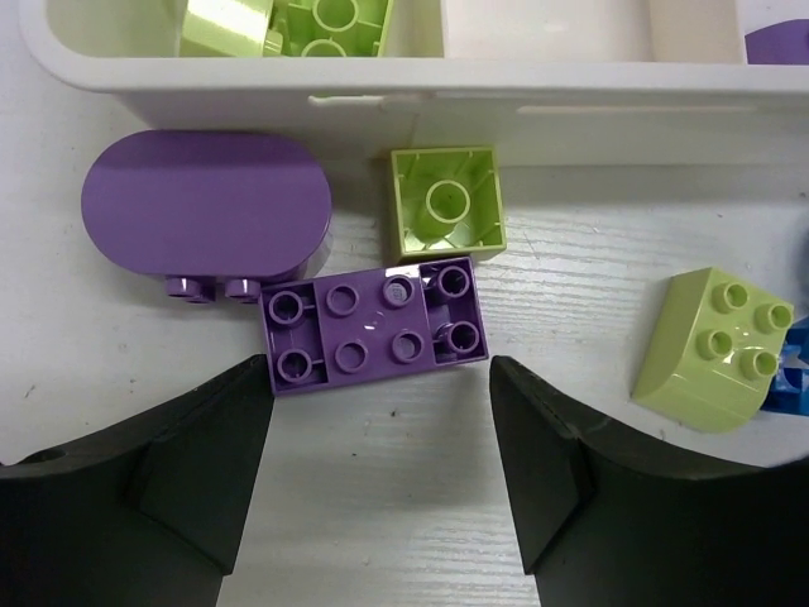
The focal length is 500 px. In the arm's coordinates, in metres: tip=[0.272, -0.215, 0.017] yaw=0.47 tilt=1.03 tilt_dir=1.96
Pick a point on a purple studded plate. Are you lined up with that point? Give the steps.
Purple studded plate: pixel (374, 323)
Going straight down, the gripper lands at: (388, 364)
Gap right in the picture: about -0.004 m
Gap up in the picture: about 0.012 m
Picture right, in the arm's axes = (cos(yaw), sin(yaw)) = (cos(0.47), sin(0.47)) = (0.892, 0.453)
Picture up, in the arm's axes = (-sin(yaw), cos(yaw)) = (-0.453, 0.892)
Move = gap right * picture right + gap up * picture up = -0.004 * (0.892, 0.453) + 0.012 * (-0.453, 0.892) = (-0.009, 0.009) m
New position = tip + move = (0.272, -0.215) + (-0.009, 0.009) = (0.263, -0.206) m
Length of the move = sqrt((-0.009)^2 + 0.009^2) = 0.013 m
Lined up (within 0.02 m)? 0.013 < 0.02, so yes
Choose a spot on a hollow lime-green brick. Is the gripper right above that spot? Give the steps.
Hollow lime-green brick: pixel (444, 202)
Going straight down, the gripper lands at: (388, 364)
Gap right in the picture: about 0.017 m
Gap up in the picture: about 0.050 m
Picture right, in the arm's axes = (cos(yaw), sin(yaw)) = (cos(0.47), sin(0.47)) = (0.892, 0.453)
Picture up, in the arm's axes = (-sin(yaw), cos(yaw)) = (-0.453, 0.892)
Move = gap right * picture right + gap up * picture up = 0.017 * (0.892, 0.453) + 0.050 * (-0.453, 0.892) = (-0.007, 0.052) m
New position = tip + move = (0.272, -0.215) + (-0.007, 0.052) = (0.265, -0.163) m
Length of the move = sqrt((-0.007)^2 + 0.052^2) = 0.052 m
Lined up (within 0.02 m)? 0.052 >= 0.02, so no
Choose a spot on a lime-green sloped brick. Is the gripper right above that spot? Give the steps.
Lime-green sloped brick: pixel (708, 348)
Going straight down, the gripper lands at: (388, 364)
Gap right in the picture: about 0.098 m
Gap up in the picture: about 0.004 m
Picture right, in the arm's axes = (cos(yaw), sin(yaw)) = (cos(0.47), sin(0.47)) = (0.892, 0.453)
Picture up, in the arm's axes = (-sin(yaw), cos(yaw)) = (-0.453, 0.892)
Move = gap right * picture right + gap up * picture up = 0.098 * (0.892, 0.453) + 0.004 * (-0.453, 0.892) = (0.086, 0.048) m
New position = tip + move = (0.272, -0.215) + (0.086, 0.048) = (0.358, -0.167) m
Length of the move = sqrt(0.086^2 + 0.048^2) = 0.098 m
Lined up (within 0.02 m)? 0.098 >= 0.02, so no
